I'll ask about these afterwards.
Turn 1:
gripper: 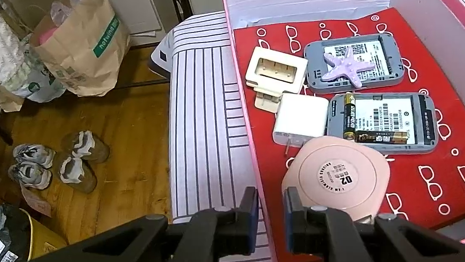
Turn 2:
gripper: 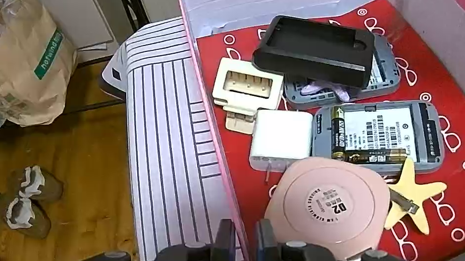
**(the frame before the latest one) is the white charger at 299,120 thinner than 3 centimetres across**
Nope

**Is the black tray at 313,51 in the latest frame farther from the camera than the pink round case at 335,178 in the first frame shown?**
Yep

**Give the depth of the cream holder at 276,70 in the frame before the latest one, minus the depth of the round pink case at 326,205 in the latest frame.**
7.4 centimetres

